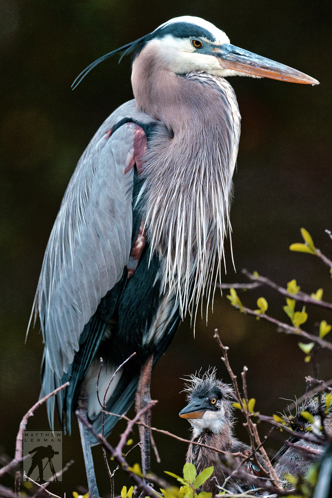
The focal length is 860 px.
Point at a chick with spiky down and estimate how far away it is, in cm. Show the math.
Pixel: (215, 432)
Edge pixels: (198, 374), (232, 492)
Apparent size = sqrt((232 - 198)**2 + (492 - 374)**2) = 123 px
Physical size ~ 16.0 cm
Distance from the camera = focal length * physical size / apparent size = 860 * 16.0 / 123 = 111.9 cm
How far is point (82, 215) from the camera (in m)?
1.132
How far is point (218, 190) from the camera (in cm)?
111.1
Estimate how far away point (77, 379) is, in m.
1.134
